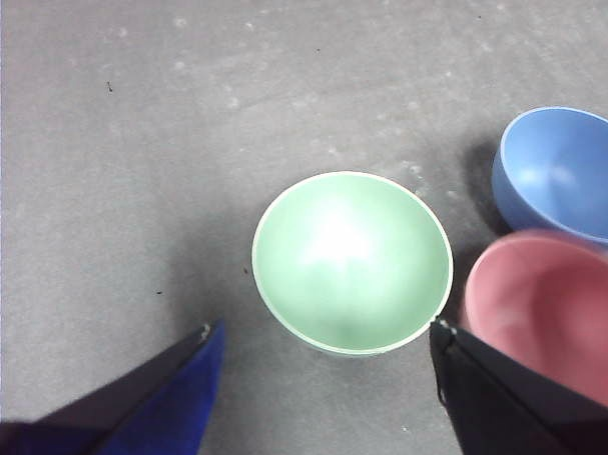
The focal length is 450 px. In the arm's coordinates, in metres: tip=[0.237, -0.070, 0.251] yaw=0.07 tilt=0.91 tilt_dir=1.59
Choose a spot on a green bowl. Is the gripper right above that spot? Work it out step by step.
Green bowl: pixel (353, 254)
Going straight down, the gripper lands at: (308, 447)
Gap right in the image ≈ 0.037 m
Gap up in the image ≈ 0.160 m
Image right, in the arm's axes = (cos(yaw), sin(yaw)) = (cos(0.07), sin(0.07)) = (0.998, 0.070)
Image up, in the arm's axes = (-sin(yaw), cos(yaw)) = (-0.070, 0.998)
Move = gap right × image right + gap up × image up = 0.037 × (0.998, 0.070) + 0.160 × (-0.070, 0.998) = (0.026, 0.162) m
Goal = tip + move = (0.237, -0.070) + (0.026, 0.162) = (0.263, 0.092) m
Distance to move = √(0.026² + 0.162²) = 0.164 m
Lined up (within 0.02 m)? 0.164 ≥ 0.02, so no
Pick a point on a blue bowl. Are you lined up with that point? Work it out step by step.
Blue bowl: pixel (566, 170)
Going straight down, the gripper lands at: (308, 447)
Gap right in the image ≈ 0.258 m
Gap up in the image ≈ 0.257 m
Image right, in the arm's axes = (cos(yaw), sin(yaw)) = (cos(0.07), sin(0.07)) = (0.998, 0.070)
Image up, in the arm's axes = (-sin(yaw), cos(yaw)) = (-0.070, 0.998)
Move = gap right × image right + gap up × image up = 0.258 × (0.998, 0.070) + 0.257 × (-0.070, 0.998) = (0.239, 0.275) m
Goal = tip + move = (0.237, -0.070) + (0.239, 0.275) = (0.476, 0.205) m
Distance to move = √(0.239² + 0.275²) = 0.364 m
Lined up (within 0.02 m)? 0.364 ≥ 0.02, so no
